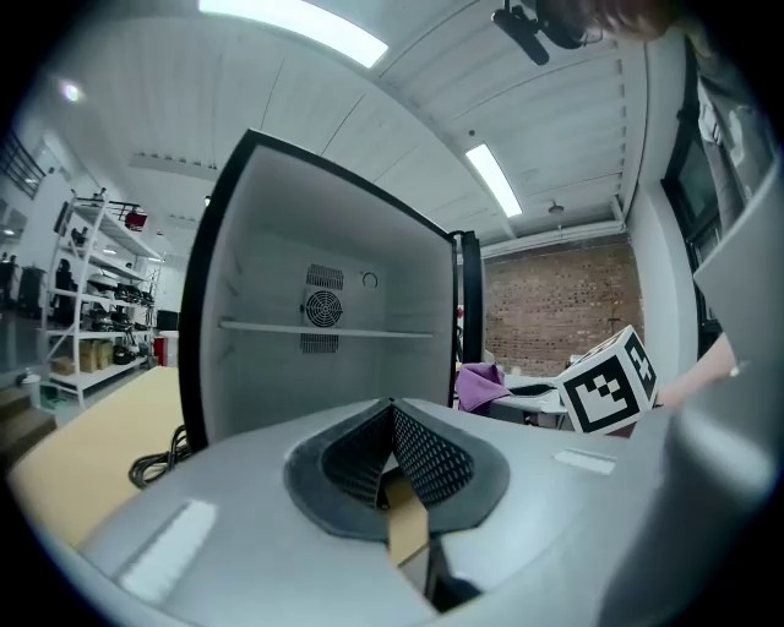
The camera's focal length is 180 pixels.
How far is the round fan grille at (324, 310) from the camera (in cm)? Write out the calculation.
Actual span ≈ 8.1 cm
Endpoints: (310, 296), (336, 322)
Span in pixels = √((336 − 310)² + (322 − 296)²) = 37 px
Distance from the camera = focal length × actual span ÷ span in pixels = 180 × 8.1 ÷ 37 = 39.4 cm
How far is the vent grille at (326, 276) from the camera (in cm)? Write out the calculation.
Actual span ≈ 7.9 cm
Endpoints: (308, 273), (342, 280)
Span in pixels = √((342 − 308)² + (280 − 273)²) = 35 px
Distance from the camera = focal length × actual span ÷ span in pixels = 180 × 7.9 ÷ 35 = 40.6 cm
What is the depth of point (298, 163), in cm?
17.5
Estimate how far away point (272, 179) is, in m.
0.186
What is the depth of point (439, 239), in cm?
36.0
